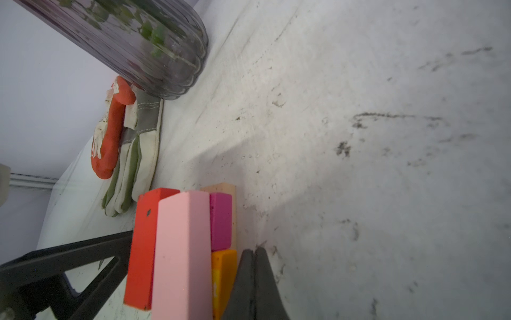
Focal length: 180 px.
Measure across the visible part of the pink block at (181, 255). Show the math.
Real size ≈ 3.0 cm
Endpoints: (155, 255), (210, 255)
Size in the image = 210 − 155 = 55 px
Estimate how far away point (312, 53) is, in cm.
12.2
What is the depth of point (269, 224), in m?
0.111
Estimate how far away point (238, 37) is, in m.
0.177
